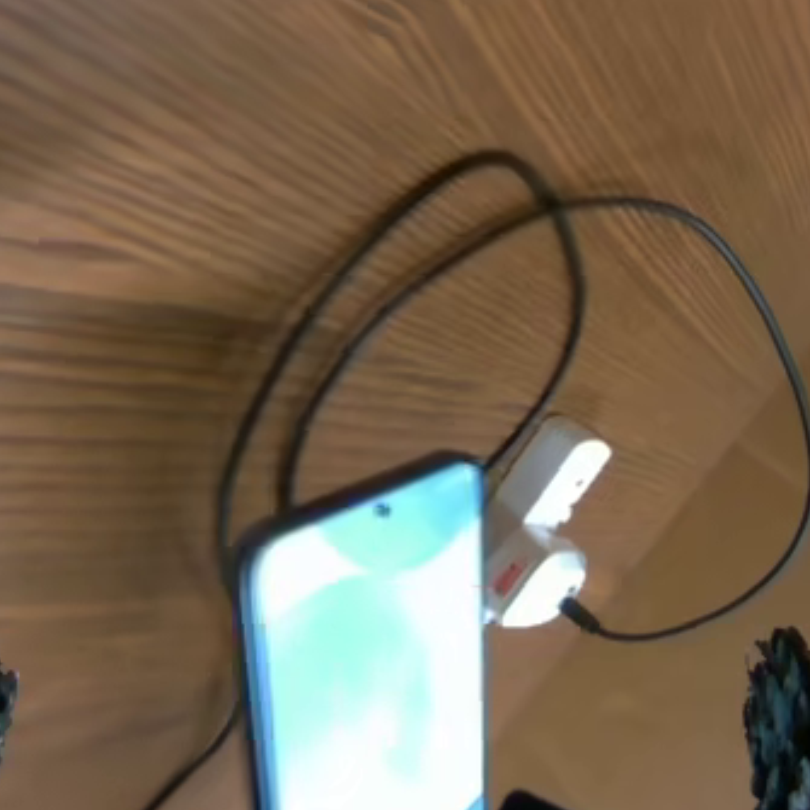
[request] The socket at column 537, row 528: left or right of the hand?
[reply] Right.
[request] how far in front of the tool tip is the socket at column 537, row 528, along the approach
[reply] 28.6 centimetres.
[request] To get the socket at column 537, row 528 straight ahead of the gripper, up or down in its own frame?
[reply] Down.
